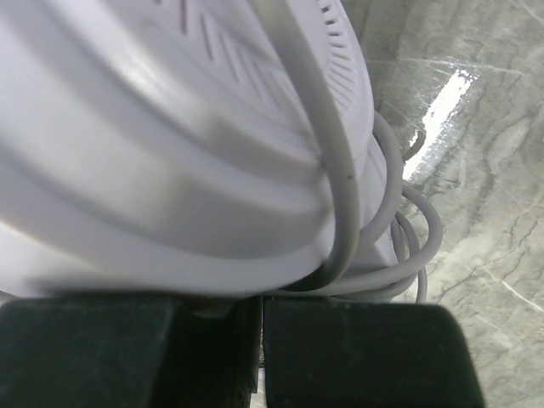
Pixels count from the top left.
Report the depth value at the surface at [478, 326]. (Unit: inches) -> 6.6 in.
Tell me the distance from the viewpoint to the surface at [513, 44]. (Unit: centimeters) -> 9.2 cm.
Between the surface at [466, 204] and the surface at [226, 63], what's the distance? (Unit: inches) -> 4.4 in.
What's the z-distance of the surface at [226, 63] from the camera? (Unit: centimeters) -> 4.9 cm.
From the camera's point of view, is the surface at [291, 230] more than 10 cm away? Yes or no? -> No.
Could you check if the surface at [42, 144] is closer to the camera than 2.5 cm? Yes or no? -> No.
